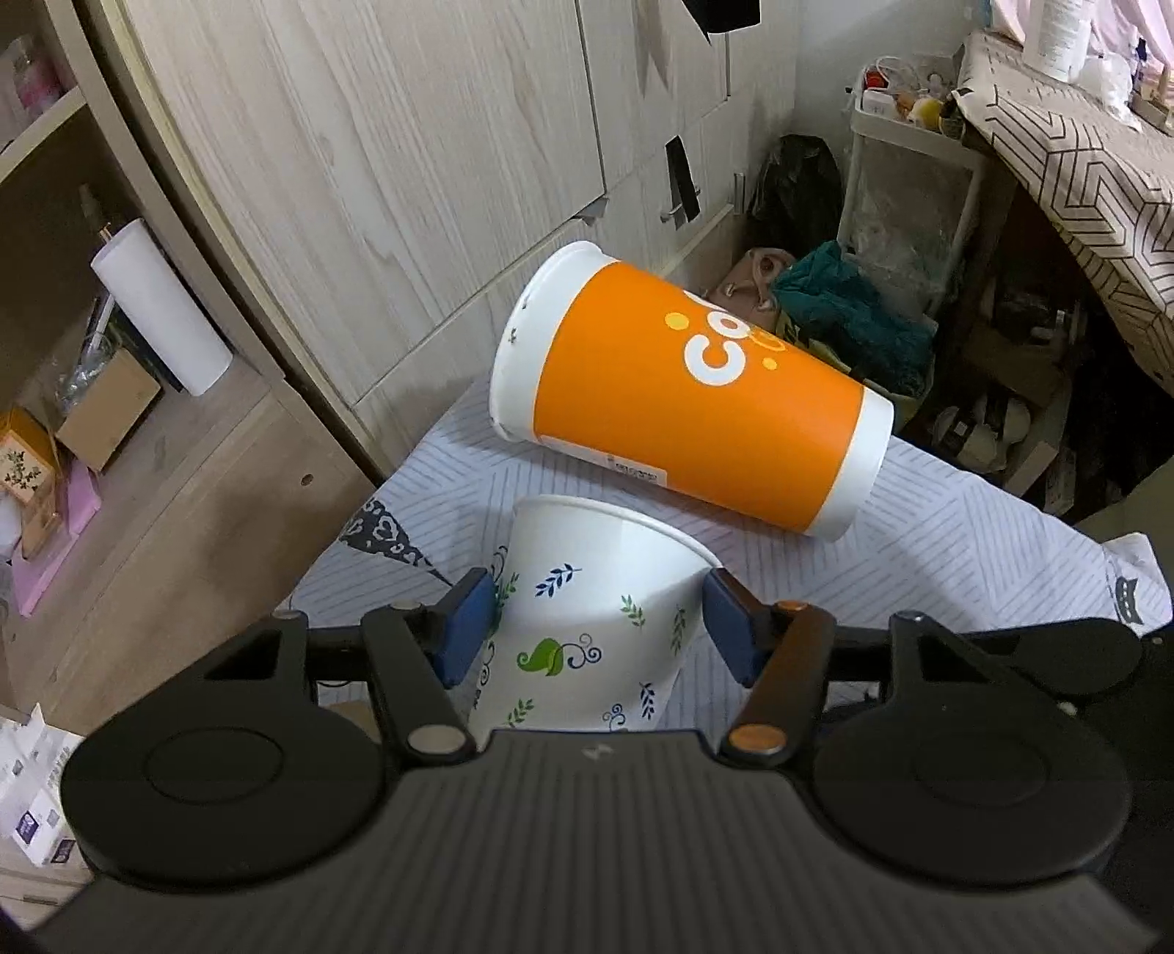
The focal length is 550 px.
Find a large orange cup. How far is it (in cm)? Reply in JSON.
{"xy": [698, 397], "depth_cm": 17.5}
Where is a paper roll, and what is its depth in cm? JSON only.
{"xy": [162, 309], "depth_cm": 35.2}
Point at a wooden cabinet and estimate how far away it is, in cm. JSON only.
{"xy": [412, 147], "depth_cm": 36.7}
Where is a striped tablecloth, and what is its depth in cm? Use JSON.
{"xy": [954, 544], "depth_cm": 19.5}
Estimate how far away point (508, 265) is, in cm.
53.3
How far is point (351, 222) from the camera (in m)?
0.361
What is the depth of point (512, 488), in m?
0.236
